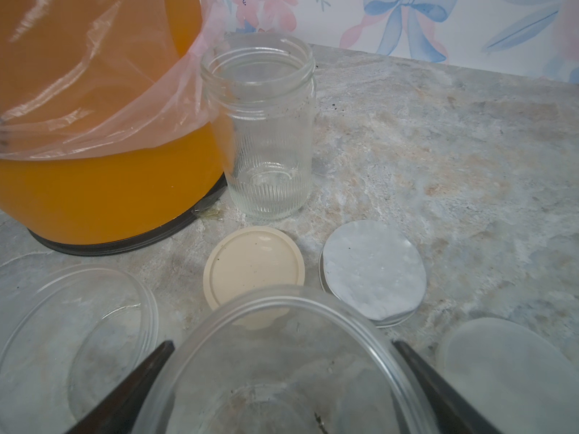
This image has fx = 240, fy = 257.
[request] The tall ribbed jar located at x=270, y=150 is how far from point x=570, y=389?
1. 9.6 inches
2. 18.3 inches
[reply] 1.
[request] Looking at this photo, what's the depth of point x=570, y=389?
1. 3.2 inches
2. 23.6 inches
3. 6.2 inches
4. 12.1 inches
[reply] 3.
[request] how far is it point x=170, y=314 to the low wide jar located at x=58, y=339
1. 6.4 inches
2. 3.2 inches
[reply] 2.
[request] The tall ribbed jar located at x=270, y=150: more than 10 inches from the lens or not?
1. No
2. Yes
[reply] 1.
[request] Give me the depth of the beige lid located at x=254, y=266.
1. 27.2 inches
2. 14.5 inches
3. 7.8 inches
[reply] 3.
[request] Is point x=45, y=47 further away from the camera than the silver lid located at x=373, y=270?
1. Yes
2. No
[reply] 2.
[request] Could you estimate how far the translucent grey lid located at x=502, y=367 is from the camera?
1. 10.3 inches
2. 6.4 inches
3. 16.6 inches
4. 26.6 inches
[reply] 2.
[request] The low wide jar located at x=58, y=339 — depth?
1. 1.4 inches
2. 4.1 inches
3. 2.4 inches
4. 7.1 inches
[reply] 4.
